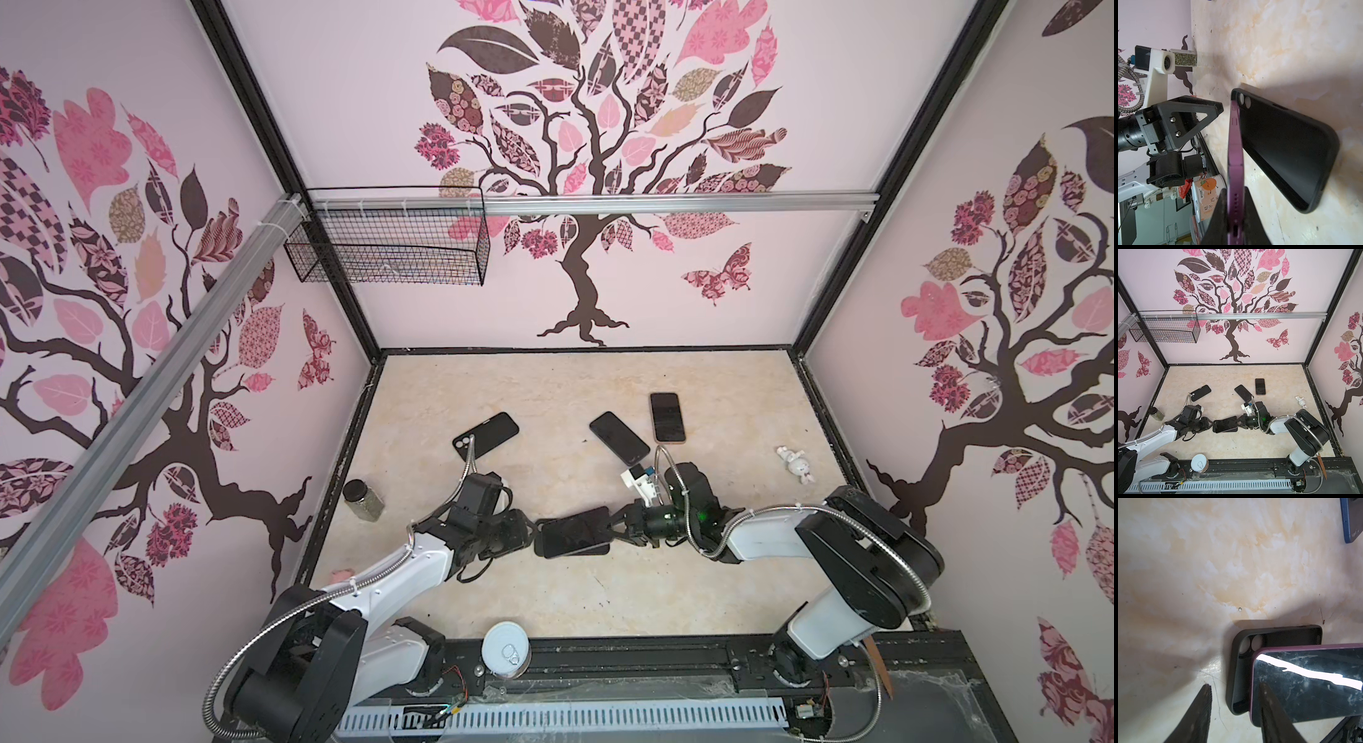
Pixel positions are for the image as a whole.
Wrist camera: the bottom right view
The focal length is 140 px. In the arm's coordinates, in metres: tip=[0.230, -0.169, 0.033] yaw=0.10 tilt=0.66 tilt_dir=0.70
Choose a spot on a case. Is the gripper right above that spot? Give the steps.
Case: pixel (1280, 638)
Spot straight below the gripper: (1216, 676)
Gap right in the picture ≈ 0.075 m
Gap up in the picture ≈ 0.021 m
Picture right, in the arm's axes = (cos(yaw), sin(yaw)) = (cos(0.10), sin(0.10)) = (0.995, 0.100)
Picture up, in the arm's axes = (-sin(yaw), cos(yaw)) = (-0.100, 0.995)
Move = gap right × picture right + gap up × picture up = 0.075 × (0.995, 0.100) + 0.021 × (-0.100, 0.995) = (0.073, 0.028) m
Target = tip + move = (0.230, -0.169) + (0.073, 0.028) = (0.303, -0.141) m
Length of the move = √(0.073² + 0.028²) = 0.078 m
Lined up (within 0.02 m)? 0.078 ≥ 0.02, so no
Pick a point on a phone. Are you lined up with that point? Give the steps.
Phone: pixel (1311, 684)
Spot straight below the gripper: (1216, 676)
Gap right in the picture ≈ 0.075 m
Gap up in the picture ≈ -0.012 m
Picture right, in the arm's axes = (cos(yaw), sin(yaw)) = (cos(0.10), sin(0.10)) = (0.995, 0.100)
Picture up, in the arm's axes = (-sin(yaw), cos(yaw)) = (-0.100, 0.995)
Move = gap right × picture right + gap up × picture up = 0.075 × (0.995, 0.100) + (-0.012) × (-0.100, 0.995) = (0.076, -0.004) m
Target = tip + move = (0.230, -0.169) + (0.076, -0.004) = (0.306, -0.173) m
Length of the move = √(0.076² + (-0.004)²) = 0.076 m
Lined up (within 0.02 m)? 0.076 ≥ 0.02, so no
